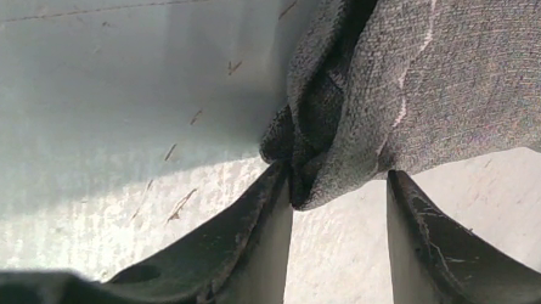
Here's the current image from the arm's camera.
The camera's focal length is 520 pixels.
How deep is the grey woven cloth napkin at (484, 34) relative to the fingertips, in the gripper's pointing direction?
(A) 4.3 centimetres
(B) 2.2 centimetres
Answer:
B
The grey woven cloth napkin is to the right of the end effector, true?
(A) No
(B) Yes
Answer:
B
